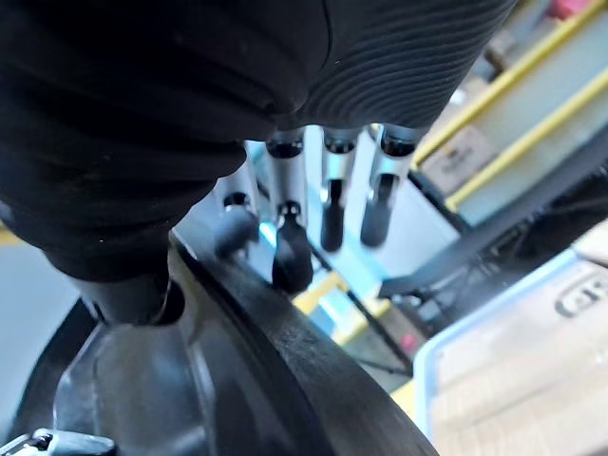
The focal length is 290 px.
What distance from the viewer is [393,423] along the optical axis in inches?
3.71

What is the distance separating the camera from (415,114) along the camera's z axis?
8.5cm

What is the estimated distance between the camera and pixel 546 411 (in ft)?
0.757

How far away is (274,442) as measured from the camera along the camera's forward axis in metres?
0.078

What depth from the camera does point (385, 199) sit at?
136 mm

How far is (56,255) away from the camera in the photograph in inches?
3.05

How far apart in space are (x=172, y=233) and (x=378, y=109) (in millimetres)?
75

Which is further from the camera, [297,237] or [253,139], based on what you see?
[297,237]

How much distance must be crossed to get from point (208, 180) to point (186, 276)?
3.9cm

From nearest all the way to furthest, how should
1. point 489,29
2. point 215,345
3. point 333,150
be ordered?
point 489,29 < point 215,345 < point 333,150

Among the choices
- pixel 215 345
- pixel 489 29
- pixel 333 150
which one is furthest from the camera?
pixel 333 150

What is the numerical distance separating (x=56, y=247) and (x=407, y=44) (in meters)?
0.096

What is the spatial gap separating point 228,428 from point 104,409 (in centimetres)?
4.4

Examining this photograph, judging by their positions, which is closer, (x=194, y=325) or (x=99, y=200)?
(x=99, y=200)

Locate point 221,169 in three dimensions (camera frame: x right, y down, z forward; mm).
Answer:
(-19, -17, 70)

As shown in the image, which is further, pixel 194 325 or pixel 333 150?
pixel 333 150

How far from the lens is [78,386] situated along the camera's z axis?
9.4cm

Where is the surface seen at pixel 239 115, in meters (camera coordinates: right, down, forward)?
(-0.012, -0.026, 0.060)

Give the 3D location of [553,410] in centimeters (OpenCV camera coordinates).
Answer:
(20.1, 13.4, 22.6)

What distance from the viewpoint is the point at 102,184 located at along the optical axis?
5.9cm

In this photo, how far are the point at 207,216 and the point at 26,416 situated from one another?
9.6 cm

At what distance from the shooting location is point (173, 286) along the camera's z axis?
9.7cm

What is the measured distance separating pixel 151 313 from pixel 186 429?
0.038 metres
